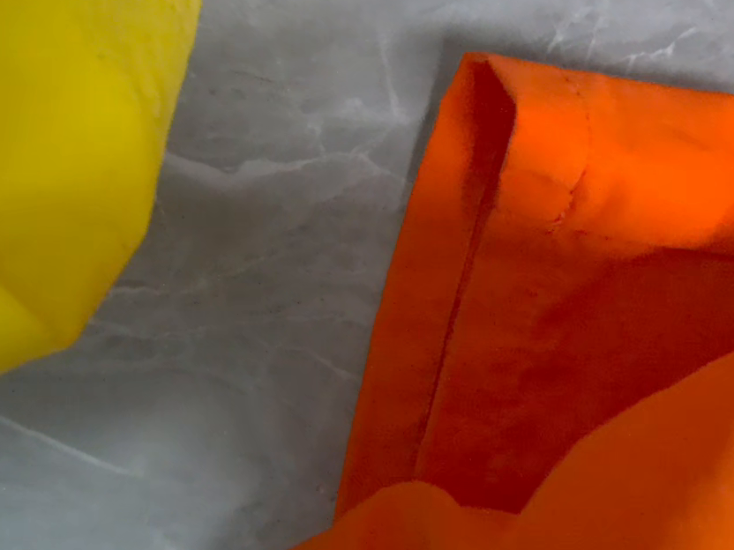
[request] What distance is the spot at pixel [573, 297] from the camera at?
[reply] 15.3 cm.
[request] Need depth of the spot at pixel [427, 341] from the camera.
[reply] 15.9 cm.
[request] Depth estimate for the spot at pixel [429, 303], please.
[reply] 15.9 cm.
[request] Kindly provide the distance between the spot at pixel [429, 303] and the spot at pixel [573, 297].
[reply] 3.9 cm.
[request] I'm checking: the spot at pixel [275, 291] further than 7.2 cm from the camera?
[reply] Yes.
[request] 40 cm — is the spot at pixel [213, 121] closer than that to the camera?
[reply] Yes.
